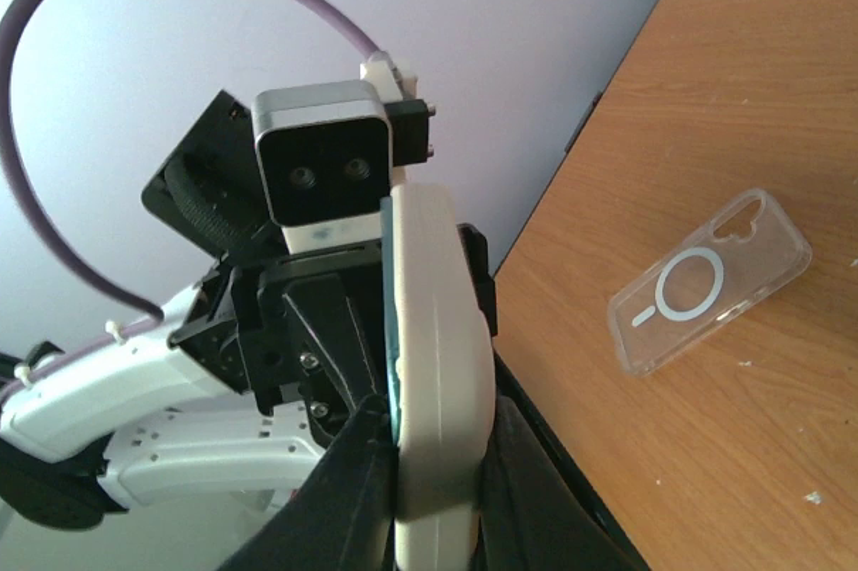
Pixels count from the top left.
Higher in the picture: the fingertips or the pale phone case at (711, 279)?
The pale phone case at (711, 279) is higher in the picture.
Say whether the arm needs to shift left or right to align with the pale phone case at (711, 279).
Should be right.
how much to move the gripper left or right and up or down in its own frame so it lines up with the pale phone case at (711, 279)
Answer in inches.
Move 7.3 inches right and 5.2 inches down.
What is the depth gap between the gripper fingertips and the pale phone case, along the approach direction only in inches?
9.8 inches or so.
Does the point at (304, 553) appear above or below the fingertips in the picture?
In the picture, the point at (304, 553) is below the fingertips.
